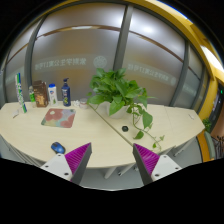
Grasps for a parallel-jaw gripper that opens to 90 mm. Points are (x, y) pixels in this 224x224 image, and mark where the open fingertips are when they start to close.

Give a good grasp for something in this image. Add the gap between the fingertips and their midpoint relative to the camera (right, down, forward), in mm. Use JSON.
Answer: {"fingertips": [[133, 135], [145, 136]], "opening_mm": 88, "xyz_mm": [172, 152, 519]}

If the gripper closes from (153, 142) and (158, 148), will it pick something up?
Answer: No

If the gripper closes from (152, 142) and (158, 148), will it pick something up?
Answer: No

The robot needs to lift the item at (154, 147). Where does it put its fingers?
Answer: [[150, 145], [157, 148]]

